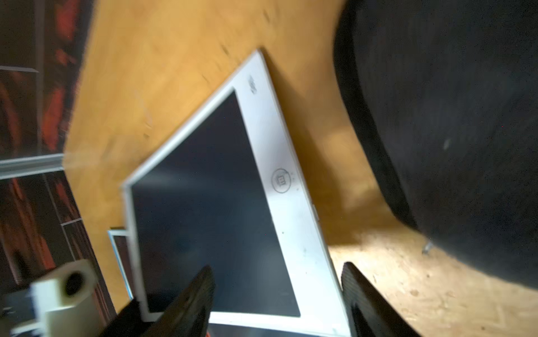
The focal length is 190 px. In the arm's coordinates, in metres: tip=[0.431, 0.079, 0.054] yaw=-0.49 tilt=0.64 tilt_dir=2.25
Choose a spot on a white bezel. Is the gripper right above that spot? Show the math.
White bezel: pixel (291, 219)
Spot straight below the gripper: (292, 249)
Gap right in the image ~ -0.002 m
Gap up in the image ~ 0.017 m
Image right, in the arm's axes = (cos(yaw), sin(yaw)) = (cos(-0.49), sin(-0.49)) = (0.882, -0.471)
Image up, in the arm's axes = (-sin(yaw), cos(yaw)) = (0.471, 0.882)
Move = gap right * image right + gap up * image up = -0.002 * (0.882, -0.471) + 0.017 * (0.471, 0.882) = (0.006, 0.016) m
New position = tip + move = (0.431, 0.079) + (0.006, 0.016) = (0.437, 0.095) m
Distance to move = sqrt(0.006**2 + 0.016**2) = 0.017 m
Lined up (within 0.02 m)? 0.017 < 0.02, so yes
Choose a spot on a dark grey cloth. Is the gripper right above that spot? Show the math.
Dark grey cloth: pixel (451, 131)
Spot straight below the gripper: (292, 249)
Gap right in the image ~ 0.061 m
Gap up in the image ~ 0.068 m
Image right, in the arm's axes = (cos(yaw), sin(yaw)) = (cos(-0.49), sin(-0.49)) = (0.882, -0.471)
Image up, in the arm's axes = (-sin(yaw), cos(yaw)) = (0.471, 0.882)
Move = gap right * image right + gap up * image up = 0.061 * (0.882, -0.471) + 0.068 * (0.471, 0.882) = (0.086, 0.031) m
New position = tip + move = (0.431, 0.079) + (0.086, 0.031) = (0.517, 0.110) m
Distance to move = sqrt(0.086**2 + 0.031**2) = 0.091 m
Lined up (within 0.02 m)? 0.091 >= 0.02, so no
